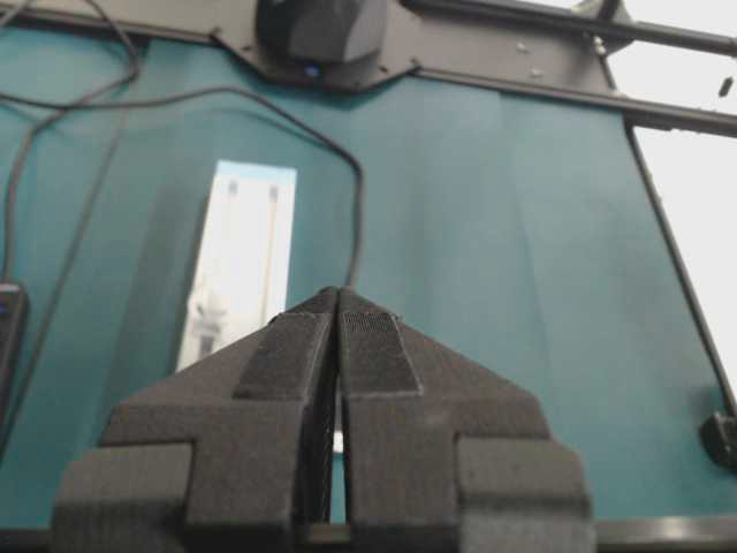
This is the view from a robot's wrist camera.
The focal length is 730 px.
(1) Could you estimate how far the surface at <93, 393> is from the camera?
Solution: about 43.6 cm
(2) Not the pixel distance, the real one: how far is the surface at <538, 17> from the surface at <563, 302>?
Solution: about 44.8 cm
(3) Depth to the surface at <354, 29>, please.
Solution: about 66.9 cm
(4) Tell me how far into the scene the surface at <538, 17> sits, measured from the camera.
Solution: about 86.0 cm
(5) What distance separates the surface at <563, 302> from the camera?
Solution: about 55.6 cm
